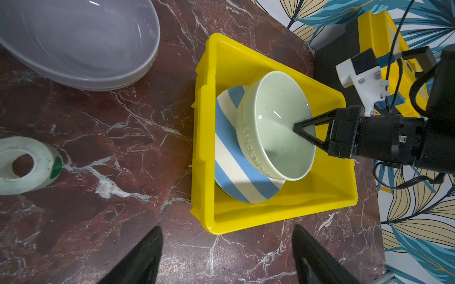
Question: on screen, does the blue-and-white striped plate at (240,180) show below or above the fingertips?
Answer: above

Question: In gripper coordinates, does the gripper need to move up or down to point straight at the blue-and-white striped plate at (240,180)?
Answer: down

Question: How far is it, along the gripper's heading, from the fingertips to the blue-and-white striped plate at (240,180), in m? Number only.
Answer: 0.155

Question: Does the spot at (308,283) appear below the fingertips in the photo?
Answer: yes

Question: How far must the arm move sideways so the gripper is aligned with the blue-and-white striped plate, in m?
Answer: right by 0.026

